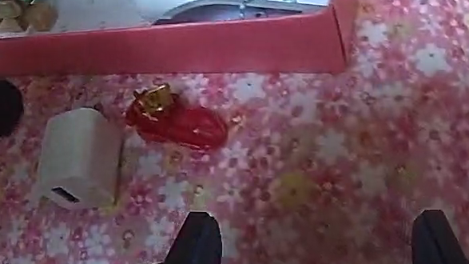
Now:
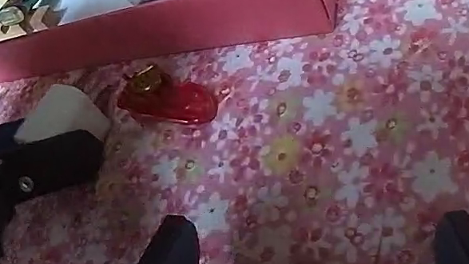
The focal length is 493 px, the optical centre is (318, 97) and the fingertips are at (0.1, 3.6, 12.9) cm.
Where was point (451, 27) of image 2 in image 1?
[459, 81]
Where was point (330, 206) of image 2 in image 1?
[338, 243]
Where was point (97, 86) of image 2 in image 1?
[99, 95]
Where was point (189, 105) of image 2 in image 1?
[198, 129]
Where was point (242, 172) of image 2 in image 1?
[252, 202]
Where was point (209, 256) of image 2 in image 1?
out of view
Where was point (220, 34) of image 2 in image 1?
[233, 61]
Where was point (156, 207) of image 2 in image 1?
[162, 229]
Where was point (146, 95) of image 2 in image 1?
[156, 115]
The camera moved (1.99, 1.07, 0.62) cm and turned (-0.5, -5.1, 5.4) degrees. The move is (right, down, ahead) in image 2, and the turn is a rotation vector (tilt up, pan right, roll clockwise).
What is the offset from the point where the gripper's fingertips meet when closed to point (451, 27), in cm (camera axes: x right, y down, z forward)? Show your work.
Match in image 1: (459, 81)
Lens distortion: small
Without the rotation = (459, 81) rotated by (0.5, 5.1, -5.4) degrees = (505, 60)
Shift in x = 505 − 451 = 54 px
Pixels from centre = 505 − 318 = 187 px
Depth = (focal length × move right − pixels from centre × move ahead) / shift = (493 × 1.99 − 187 × 0.62) / 54 = (981.07 − 115.94) / 54 = 865.13 / 54 = 16.0 cm
Right of the camera ≈ 4.5 cm
Down from the camera ≈ -2.4 cm
From the fingertips = (right, down, depth) − fingertips = (4.5, -2.4, 16.0) − (0.1, 3.6, 12.9) = (4.4, -6.0, 3.1) cm
Is that point where the fingertips would close? no
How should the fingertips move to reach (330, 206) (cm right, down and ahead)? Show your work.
Match in image 1: (338, 243)
Lens distortion: small
Without the rotation = (338, 243) rotated by (0.5, 5.1, -5.4) degrees = (396, 235)
Shift in x = 396 − 330 = 66 px
Pixels from centre = 396 − 318 = 78 px
Depth = (focal length × move right − pixels from centre × move ahead) / shift = (493 × 1.99 − 78 × 0.62) / 66 = (981.07 − 48.36) / 66 = 932.71 / 66 = 14.1 cm
Right of the camera = (x − centre x) × depth / focal length = (330 − 318) × 14.1 / 493 = 0.3 cm
Down from the camera = (y − centre y) × depth / focal length = (206 − 97) × 14.1 / 493 = 3.1 cm
From the fingertips = (right, down, depth) − fingertips = (0.3, 3.1, 14.1) − (0.1, 3.6, 12.9) = (0.2, -0.5, 1.2) cm
Is that point where the fingertips would close? maybe
